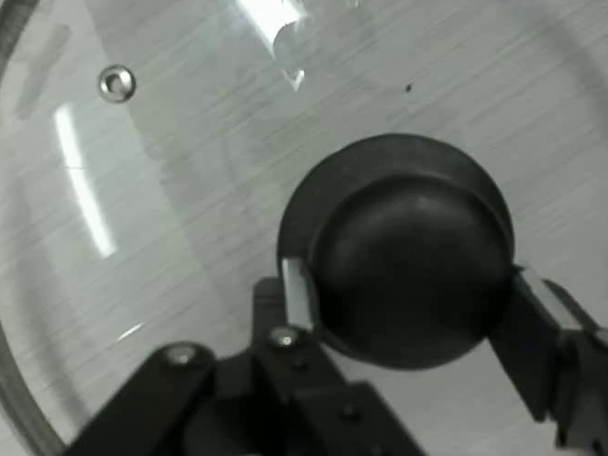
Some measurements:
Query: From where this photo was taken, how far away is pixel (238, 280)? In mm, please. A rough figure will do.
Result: The distance between the camera and pixel (238, 280) comes out to 249 mm.
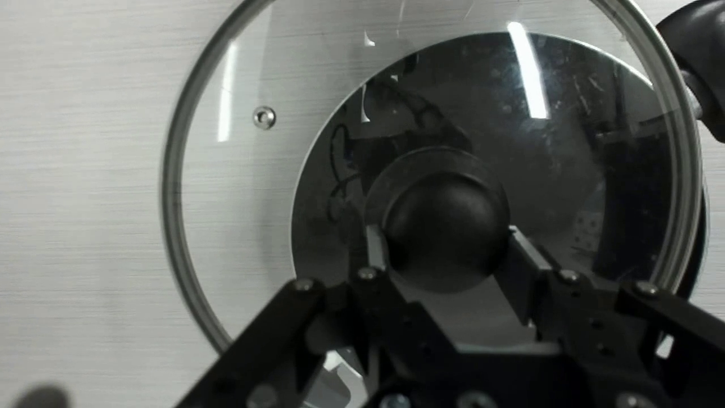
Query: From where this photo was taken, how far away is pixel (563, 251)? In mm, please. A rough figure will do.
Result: The distance between the camera and pixel (563, 251) comes out to 205 mm.
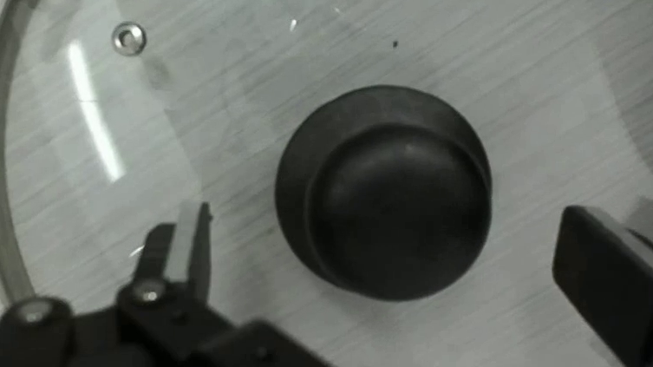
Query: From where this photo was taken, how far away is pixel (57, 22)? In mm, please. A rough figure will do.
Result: The distance between the camera and pixel (57, 22) comes out to 199 mm.
